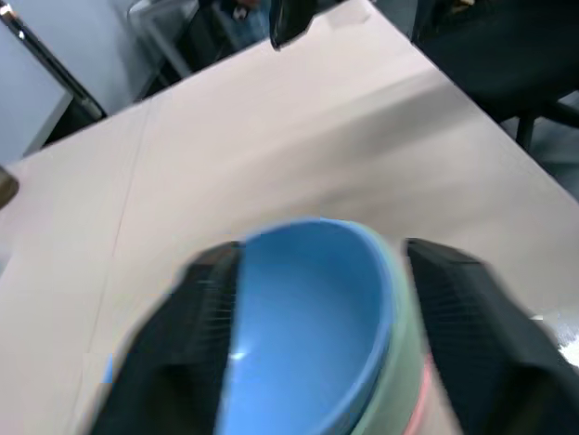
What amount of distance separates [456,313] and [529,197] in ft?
0.761

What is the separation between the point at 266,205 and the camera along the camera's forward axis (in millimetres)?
362

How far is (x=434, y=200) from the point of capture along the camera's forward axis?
28.5 cm

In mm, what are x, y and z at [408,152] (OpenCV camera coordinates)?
(107, -58, 330)

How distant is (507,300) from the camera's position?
67 millimetres

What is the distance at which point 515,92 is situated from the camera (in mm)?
812

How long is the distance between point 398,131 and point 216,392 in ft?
1.079

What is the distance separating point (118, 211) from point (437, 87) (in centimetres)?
41.3

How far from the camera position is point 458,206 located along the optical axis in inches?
10.77

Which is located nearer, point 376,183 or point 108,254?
point 376,183

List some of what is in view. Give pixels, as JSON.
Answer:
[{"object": "blue bowl", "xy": [300, 304]}]

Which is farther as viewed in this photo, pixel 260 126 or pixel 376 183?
pixel 260 126

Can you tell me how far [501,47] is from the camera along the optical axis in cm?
86.2

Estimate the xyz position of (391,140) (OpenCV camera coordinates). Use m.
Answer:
(0.097, -0.073, 0.350)

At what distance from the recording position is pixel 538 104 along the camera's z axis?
2.697ft

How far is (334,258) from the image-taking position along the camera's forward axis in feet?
0.623

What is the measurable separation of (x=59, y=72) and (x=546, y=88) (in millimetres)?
1171

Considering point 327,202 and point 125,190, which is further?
point 125,190
